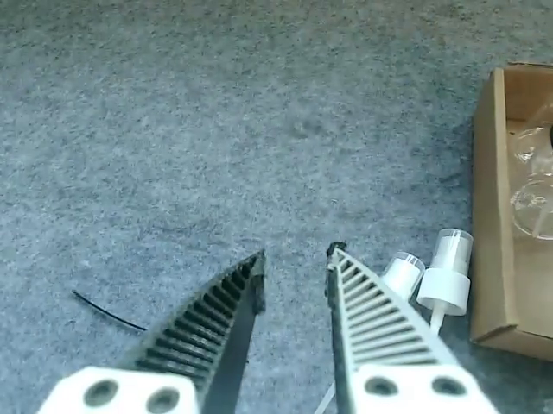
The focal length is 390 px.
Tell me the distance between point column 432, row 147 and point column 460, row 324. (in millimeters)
111 mm
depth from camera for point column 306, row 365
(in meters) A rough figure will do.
0.20 m
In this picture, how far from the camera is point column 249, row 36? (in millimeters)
315 mm
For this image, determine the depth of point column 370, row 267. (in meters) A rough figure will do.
0.22 m
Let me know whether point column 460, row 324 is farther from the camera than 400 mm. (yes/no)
no
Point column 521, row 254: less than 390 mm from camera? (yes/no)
yes
